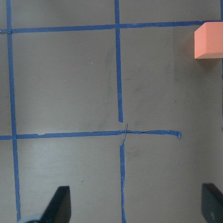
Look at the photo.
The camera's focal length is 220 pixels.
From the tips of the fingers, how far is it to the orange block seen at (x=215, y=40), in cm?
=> 37.7 cm
